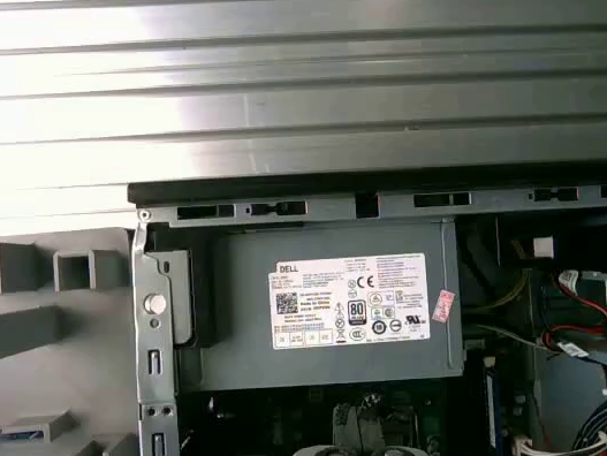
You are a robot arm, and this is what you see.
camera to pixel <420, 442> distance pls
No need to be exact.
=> 351 mm
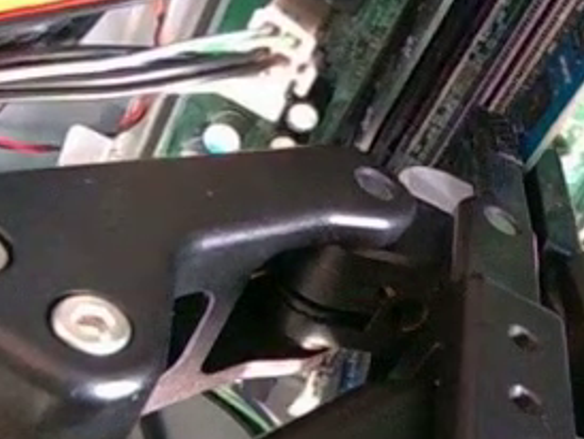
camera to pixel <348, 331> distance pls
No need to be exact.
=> 114 mm
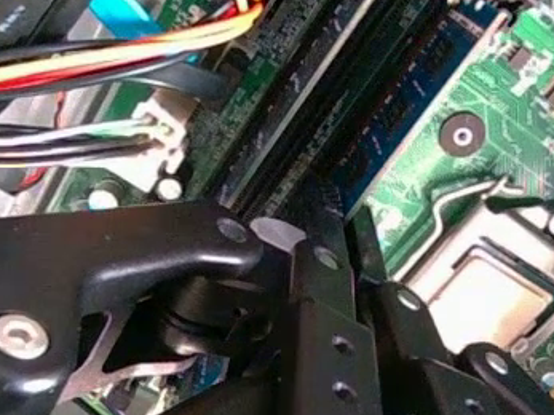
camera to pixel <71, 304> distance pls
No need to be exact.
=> 81 mm
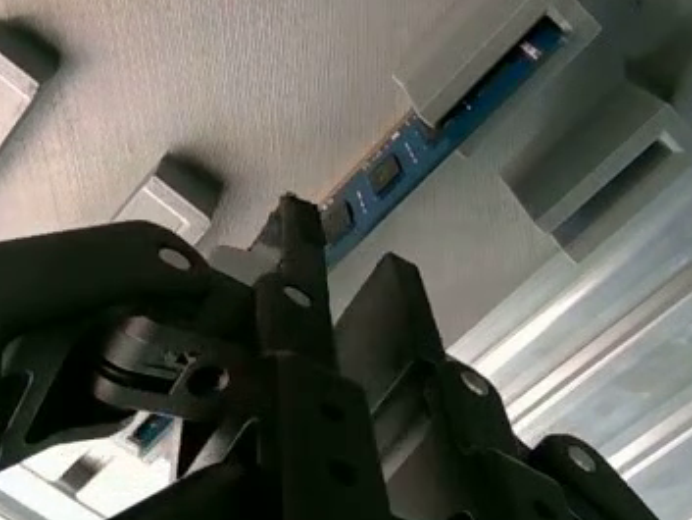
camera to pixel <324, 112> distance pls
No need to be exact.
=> 183 mm
